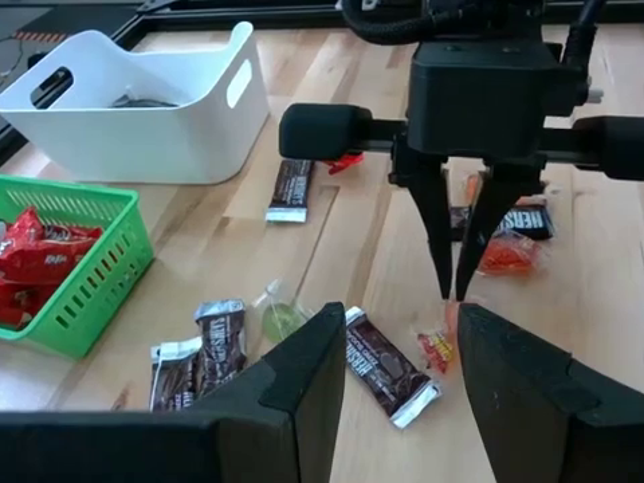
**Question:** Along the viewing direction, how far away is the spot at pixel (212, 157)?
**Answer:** 0.365 m

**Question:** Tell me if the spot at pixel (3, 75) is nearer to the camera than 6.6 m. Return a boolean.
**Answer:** true

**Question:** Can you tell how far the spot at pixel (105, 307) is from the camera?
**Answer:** 0.300 m

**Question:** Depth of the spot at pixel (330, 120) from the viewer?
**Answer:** 0.210 m

